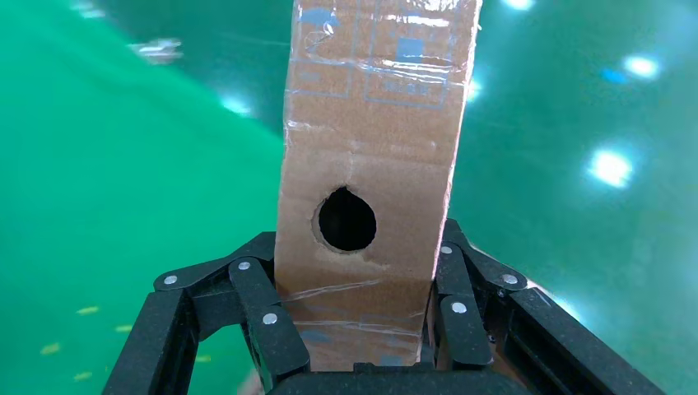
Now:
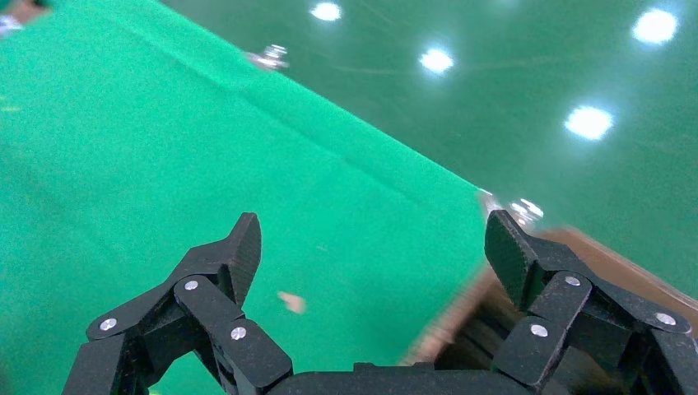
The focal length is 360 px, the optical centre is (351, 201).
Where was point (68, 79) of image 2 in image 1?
out of view
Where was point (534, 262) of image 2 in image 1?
on the gripper
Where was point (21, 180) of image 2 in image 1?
out of view
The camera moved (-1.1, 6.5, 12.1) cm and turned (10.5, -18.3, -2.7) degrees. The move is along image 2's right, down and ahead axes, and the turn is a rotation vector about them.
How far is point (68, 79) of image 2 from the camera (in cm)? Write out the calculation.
Match in image 1: out of view, so can't triangulate
Depth by eye ≈ 67.1 cm
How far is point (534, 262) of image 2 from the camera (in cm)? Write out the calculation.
Match in image 1: it moves with the camera, so can't triangulate
Depth by eye ≈ 11.2 cm
